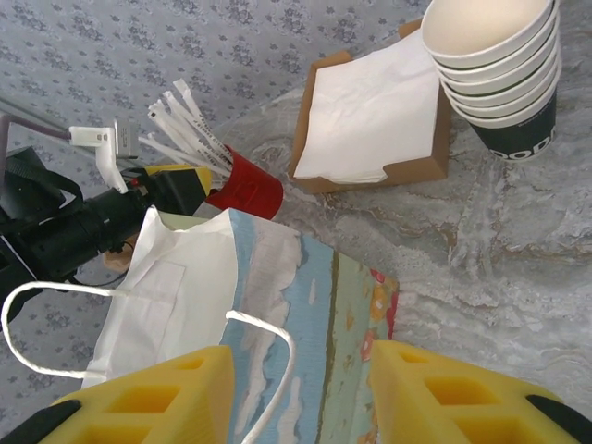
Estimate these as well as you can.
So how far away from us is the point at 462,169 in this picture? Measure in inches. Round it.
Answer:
17 in.
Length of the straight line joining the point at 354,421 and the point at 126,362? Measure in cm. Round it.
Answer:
22 cm.
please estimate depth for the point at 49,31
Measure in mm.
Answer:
611 mm.
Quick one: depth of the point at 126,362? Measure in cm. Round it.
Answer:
29 cm.
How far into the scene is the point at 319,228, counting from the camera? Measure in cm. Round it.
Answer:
53 cm.
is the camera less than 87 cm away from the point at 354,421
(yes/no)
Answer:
Yes.
